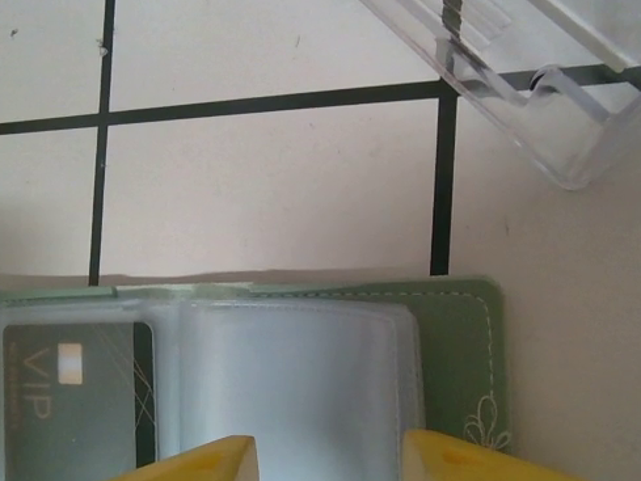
Of the black VIP credit card at [75, 403] and the card holder at [462, 358], nearest the camera position is the card holder.
Depth comparison of the surface at [572, 211] and the surface at [222, 260]: the farther is the surface at [222, 260].
The image puts the surface at [202, 306] at a depth of 5 in.
Seen from the camera, the surface at [277, 384] lies at a depth of 5 in.
